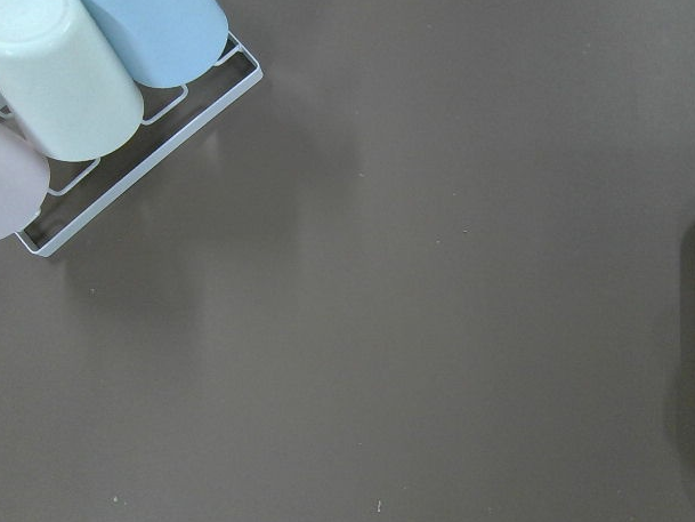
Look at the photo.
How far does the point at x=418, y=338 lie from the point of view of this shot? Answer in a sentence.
Looking through the camera, the point at x=418, y=338 is about 15.3 inches away.
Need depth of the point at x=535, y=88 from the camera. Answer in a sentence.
Looking through the camera, the point at x=535, y=88 is about 16.4 inches away.
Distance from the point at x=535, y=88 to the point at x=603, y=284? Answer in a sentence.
A string stretched from the point at x=603, y=284 to the point at x=535, y=88 would measure 6.3 inches.
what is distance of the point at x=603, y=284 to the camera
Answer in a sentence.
The point at x=603, y=284 has a depth from the camera of 15.3 inches.
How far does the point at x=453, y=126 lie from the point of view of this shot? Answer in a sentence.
The estimated depth of the point at x=453, y=126 from the camera is 16.4 inches.
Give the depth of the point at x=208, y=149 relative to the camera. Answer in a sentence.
The camera sees the point at x=208, y=149 at a depth of 16.6 inches.
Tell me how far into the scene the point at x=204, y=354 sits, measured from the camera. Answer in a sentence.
The photo places the point at x=204, y=354 at a depth of 15.5 inches.
